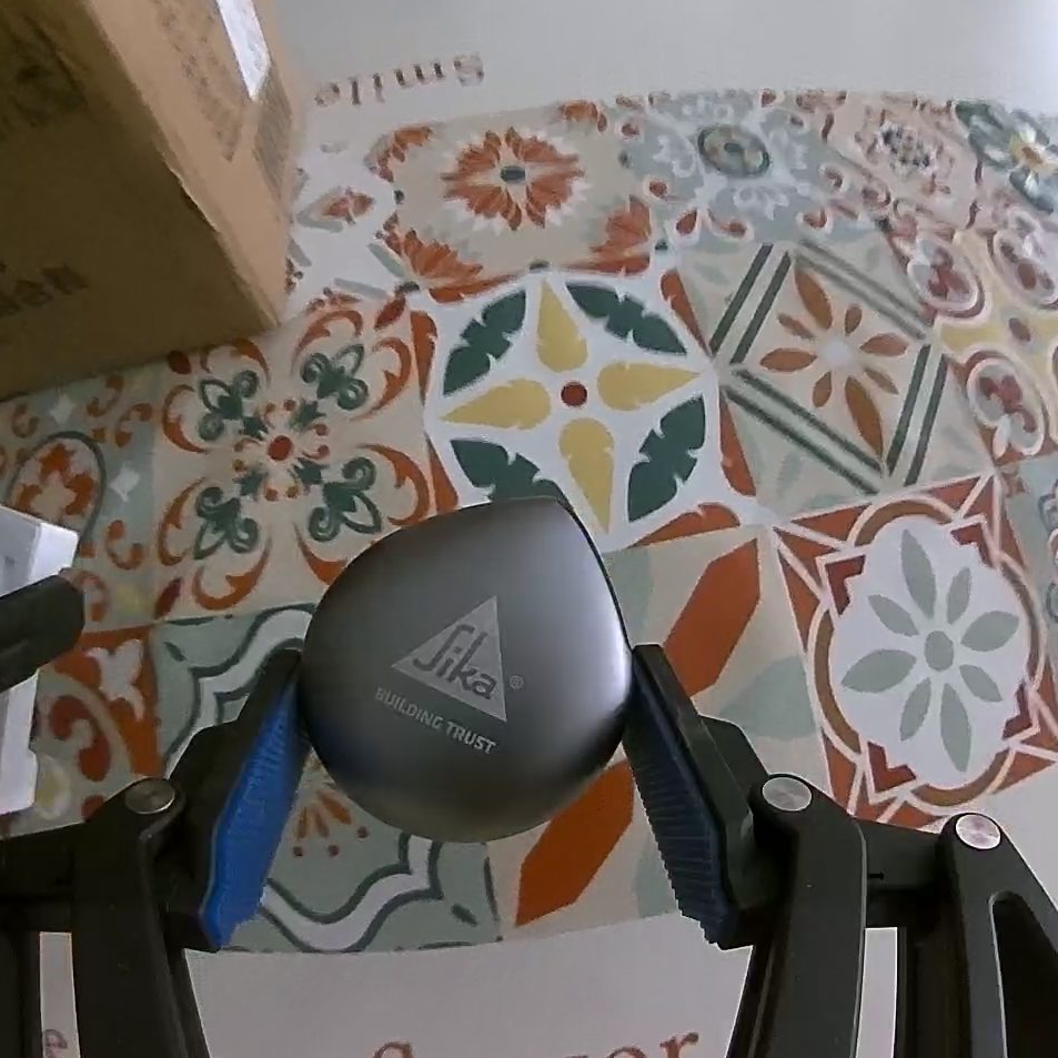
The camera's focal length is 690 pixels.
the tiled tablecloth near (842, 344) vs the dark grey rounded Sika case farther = tiled tablecloth
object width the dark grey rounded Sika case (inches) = 2.0
